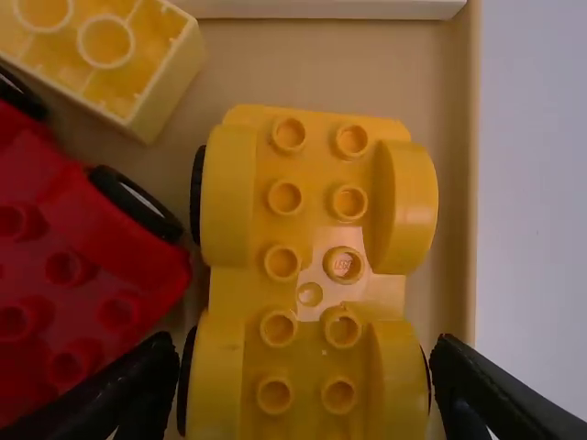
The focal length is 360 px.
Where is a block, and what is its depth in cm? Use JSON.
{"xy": [151, 60], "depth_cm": 8.7}
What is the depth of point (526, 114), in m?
0.12
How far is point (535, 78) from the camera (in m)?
0.13
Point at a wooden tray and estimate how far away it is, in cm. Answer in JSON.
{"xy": [451, 110], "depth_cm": 11.7}
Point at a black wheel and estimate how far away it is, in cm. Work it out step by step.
Location: (137, 203)
Edge pixels: (91, 168), (181, 238)
Apparent span = sqrt((181 - 91)^2 + (238 - 168)^2) = 114 px
Actual span: about 2.7 cm
Distance = focal length * actual span / apparent span = 360 * 2.7 / 114 = 8.5 cm
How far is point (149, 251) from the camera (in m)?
0.08
